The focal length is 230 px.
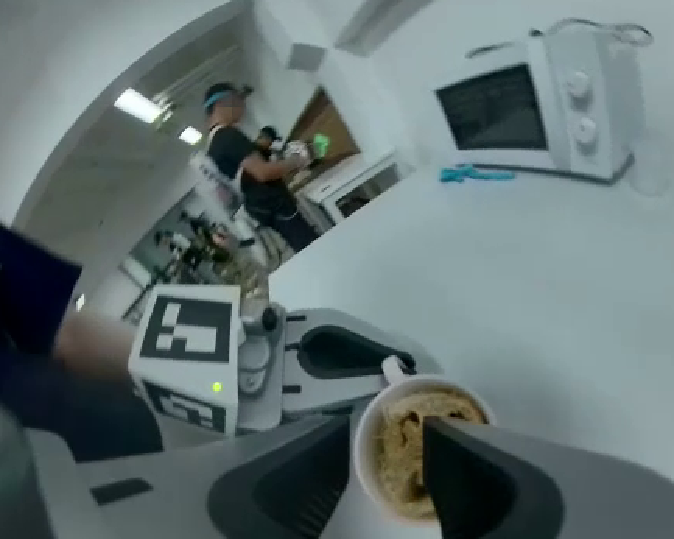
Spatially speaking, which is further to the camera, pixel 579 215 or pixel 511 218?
pixel 511 218

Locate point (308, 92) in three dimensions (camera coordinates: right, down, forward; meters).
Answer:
(-0.322, -1.701, 2.045)

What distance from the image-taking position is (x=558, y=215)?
0.875ft

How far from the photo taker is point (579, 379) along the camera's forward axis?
122 mm

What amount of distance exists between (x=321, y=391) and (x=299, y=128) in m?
3.694

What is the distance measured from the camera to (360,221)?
665mm

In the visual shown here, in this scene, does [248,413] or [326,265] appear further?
[326,265]

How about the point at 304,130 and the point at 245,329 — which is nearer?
the point at 245,329

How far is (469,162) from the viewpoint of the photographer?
53.1cm

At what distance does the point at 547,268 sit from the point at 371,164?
1228 millimetres

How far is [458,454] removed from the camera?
60 mm

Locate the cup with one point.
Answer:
(411, 452)

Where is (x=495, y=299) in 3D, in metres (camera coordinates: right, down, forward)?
(0.190, 0.033, 0.238)

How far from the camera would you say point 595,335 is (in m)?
0.135

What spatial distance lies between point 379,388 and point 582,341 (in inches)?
8.08

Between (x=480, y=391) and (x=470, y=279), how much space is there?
15.9 cm

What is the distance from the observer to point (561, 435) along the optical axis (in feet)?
0.339

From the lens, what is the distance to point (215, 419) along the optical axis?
0.119 metres
